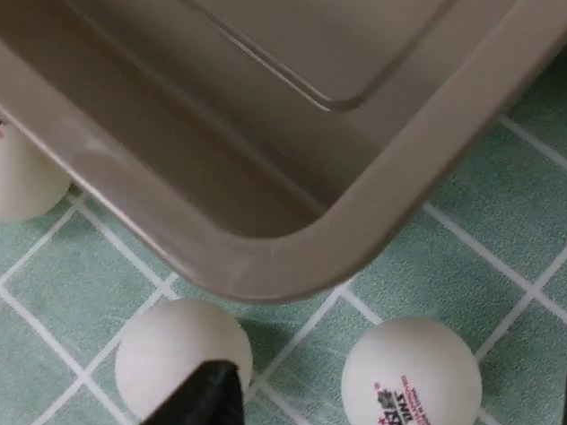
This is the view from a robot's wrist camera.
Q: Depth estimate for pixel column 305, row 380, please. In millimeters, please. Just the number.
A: 255
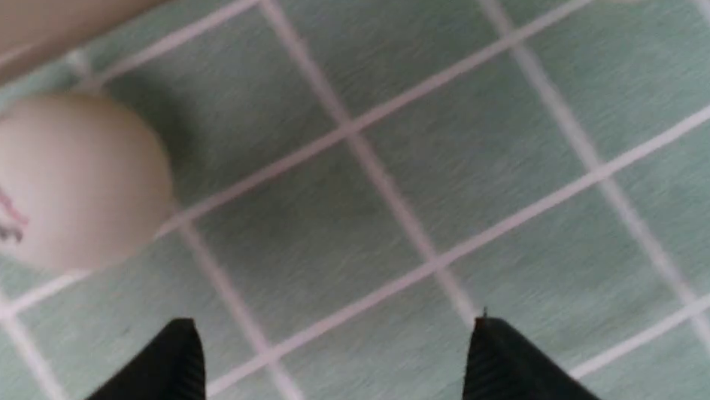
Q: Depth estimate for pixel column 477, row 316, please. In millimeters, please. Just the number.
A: 167
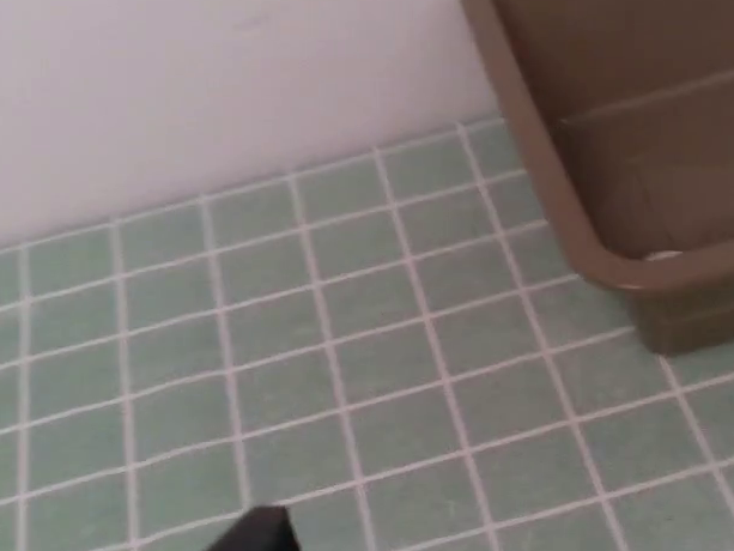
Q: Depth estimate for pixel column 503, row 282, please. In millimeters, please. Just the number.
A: 514
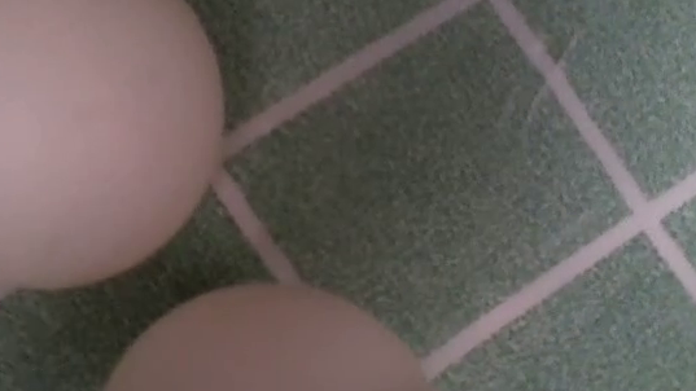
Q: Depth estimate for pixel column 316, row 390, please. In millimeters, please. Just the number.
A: 110
